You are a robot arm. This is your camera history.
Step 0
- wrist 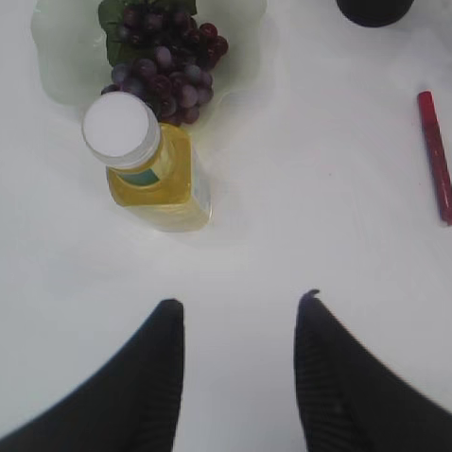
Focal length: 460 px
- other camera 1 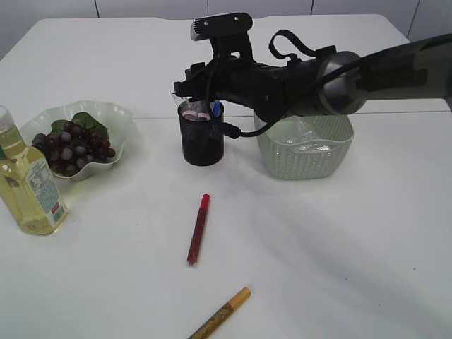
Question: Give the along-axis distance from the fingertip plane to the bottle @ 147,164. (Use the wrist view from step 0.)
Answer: roughly 6.4 in

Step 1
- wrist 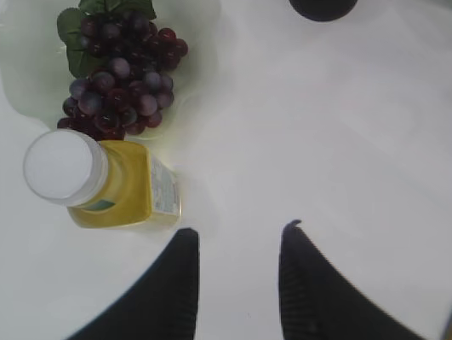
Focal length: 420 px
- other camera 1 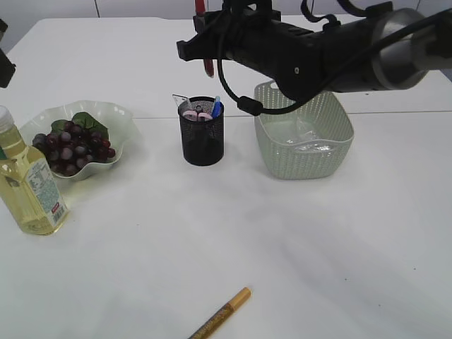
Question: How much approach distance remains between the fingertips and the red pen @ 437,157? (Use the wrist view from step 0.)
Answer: roughly 12.6 in

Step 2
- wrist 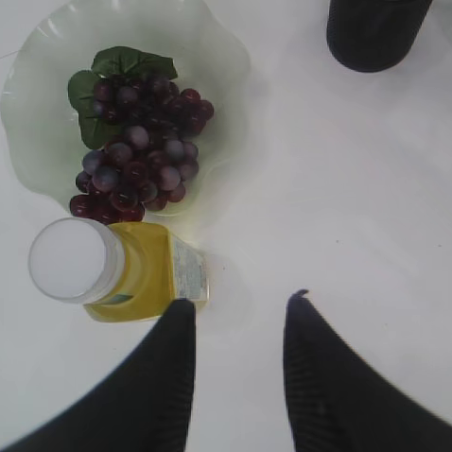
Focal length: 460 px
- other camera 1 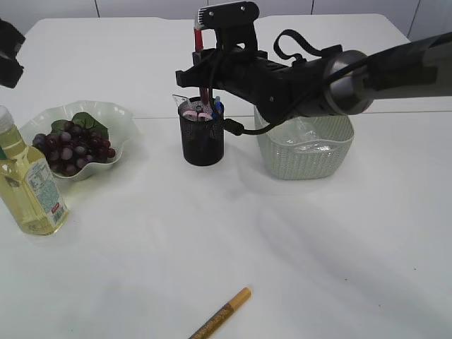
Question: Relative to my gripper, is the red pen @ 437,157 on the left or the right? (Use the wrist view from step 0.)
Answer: right

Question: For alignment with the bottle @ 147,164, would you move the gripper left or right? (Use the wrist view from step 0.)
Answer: left

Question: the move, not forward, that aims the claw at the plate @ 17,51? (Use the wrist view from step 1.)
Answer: left: 8.4 in / up: 0.5 in

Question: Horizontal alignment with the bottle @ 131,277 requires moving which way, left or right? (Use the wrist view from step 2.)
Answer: left

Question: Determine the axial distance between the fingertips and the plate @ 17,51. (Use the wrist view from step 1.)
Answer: roughly 12.5 in

